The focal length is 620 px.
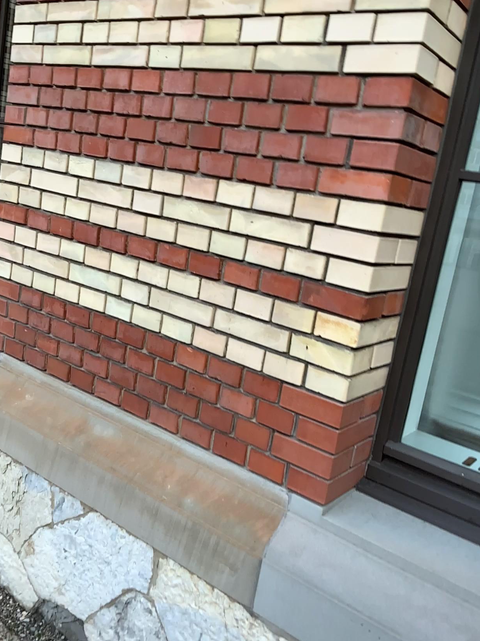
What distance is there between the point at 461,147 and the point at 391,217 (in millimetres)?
308

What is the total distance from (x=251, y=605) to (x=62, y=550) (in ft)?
2.65

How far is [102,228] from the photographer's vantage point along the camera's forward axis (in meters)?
2.03

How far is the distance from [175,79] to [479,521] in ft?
4.81

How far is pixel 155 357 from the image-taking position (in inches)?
76.0

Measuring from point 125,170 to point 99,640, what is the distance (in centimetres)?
153

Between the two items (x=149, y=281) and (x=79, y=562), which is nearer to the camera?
(x=149, y=281)

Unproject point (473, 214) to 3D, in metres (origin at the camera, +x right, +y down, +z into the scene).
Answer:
(0.80, -0.36, 2.13)

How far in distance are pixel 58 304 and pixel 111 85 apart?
770mm

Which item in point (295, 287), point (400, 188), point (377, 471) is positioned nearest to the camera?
point (400, 188)

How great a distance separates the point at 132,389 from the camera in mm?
2001

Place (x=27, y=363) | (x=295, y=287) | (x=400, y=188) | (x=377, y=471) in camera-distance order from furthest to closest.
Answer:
(x=27, y=363)
(x=377, y=471)
(x=295, y=287)
(x=400, y=188)

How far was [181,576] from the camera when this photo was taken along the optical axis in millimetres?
1800

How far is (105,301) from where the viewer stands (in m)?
2.05

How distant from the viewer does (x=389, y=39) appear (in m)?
1.42

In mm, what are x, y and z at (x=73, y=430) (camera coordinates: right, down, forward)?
(-559, 369, 2082)

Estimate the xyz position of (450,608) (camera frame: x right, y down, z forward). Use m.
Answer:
(0.46, 0.63, 1.38)

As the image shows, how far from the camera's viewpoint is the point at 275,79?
1584 millimetres

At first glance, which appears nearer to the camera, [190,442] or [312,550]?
[312,550]

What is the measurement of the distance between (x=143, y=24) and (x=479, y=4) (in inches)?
37.5

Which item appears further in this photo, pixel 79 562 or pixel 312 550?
pixel 79 562

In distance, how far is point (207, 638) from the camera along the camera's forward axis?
175 centimetres

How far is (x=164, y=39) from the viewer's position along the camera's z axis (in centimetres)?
181
